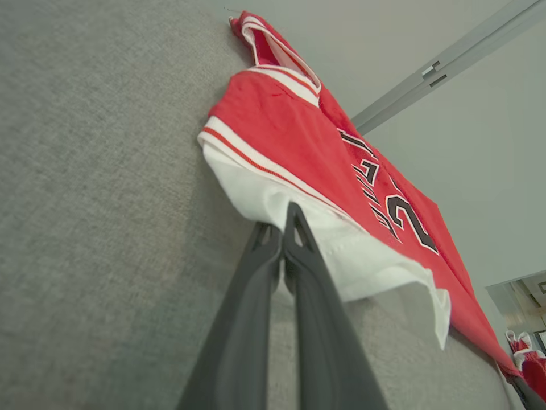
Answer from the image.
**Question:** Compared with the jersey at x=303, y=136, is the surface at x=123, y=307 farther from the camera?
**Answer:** No.

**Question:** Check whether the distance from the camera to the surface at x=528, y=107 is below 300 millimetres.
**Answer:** No.

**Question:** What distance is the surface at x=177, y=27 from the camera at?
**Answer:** 172 millimetres.

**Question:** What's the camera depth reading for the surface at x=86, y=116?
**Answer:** 102 millimetres.

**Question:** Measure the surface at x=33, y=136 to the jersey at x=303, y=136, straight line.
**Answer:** 135 millimetres.

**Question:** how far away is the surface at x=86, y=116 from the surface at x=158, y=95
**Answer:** 39 millimetres.

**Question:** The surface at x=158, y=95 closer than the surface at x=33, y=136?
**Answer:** No.

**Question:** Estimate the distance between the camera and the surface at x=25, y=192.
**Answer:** 79 millimetres.

